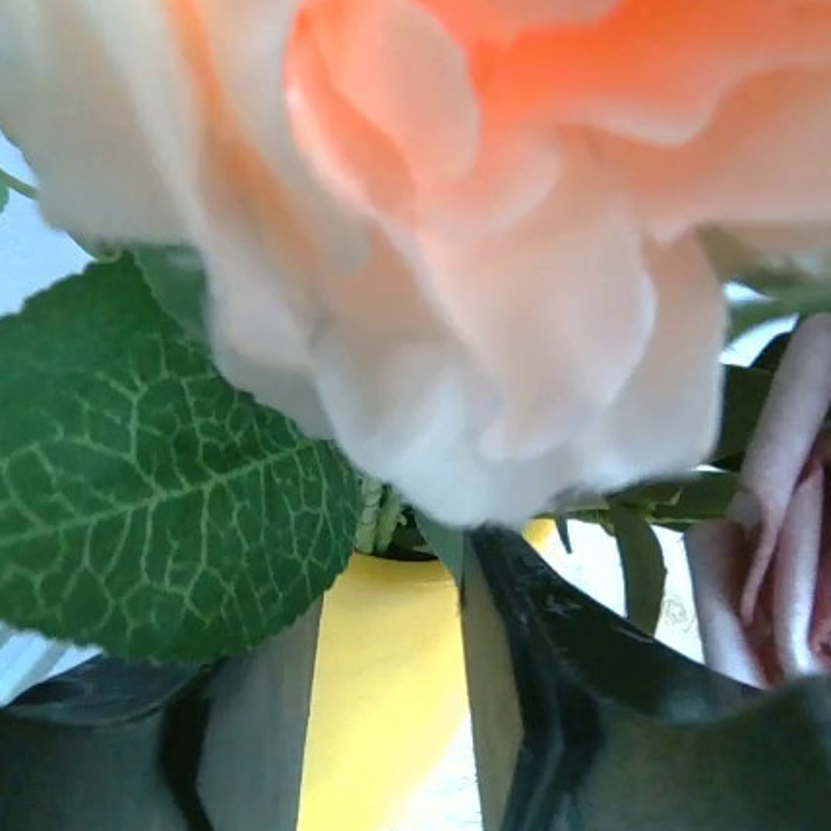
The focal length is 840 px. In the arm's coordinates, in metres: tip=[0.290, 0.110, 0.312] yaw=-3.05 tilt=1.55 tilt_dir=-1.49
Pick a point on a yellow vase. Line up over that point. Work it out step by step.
Yellow vase: pixel (388, 682)
Spot straight below the gripper: (341, 654)
Offset right in the picture ≈ 0.017 m
Offset up in the picture ≈ 0.006 m, ignoring height (the point only appears below the landing spot because of the viewpoint)
Picture right, in the arm's axes = (cos(yaw), sin(yaw)) = (cos(-3.05), sin(-3.05)) = (-0.996, -0.091)
Picture up, in the arm's axes = (-sin(yaw), cos(yaw)) = (0.091, -0.996)
Move = offset right × picture right + offset up × picture up = 0.017 × (-0.996, -0.091) + 0.006 × (0.091, -0.996) = (-0.016, -0.008) m
Target = tip + move = (0.290, 0.110) + (-0.016, -0.008) = (0.274, 0.102) m
Length of the move = √((-0.016)² + (-0.008)²) = 0.018 m
Lined up already (within 0.02 m)? 0.018 < 0.02, so yes
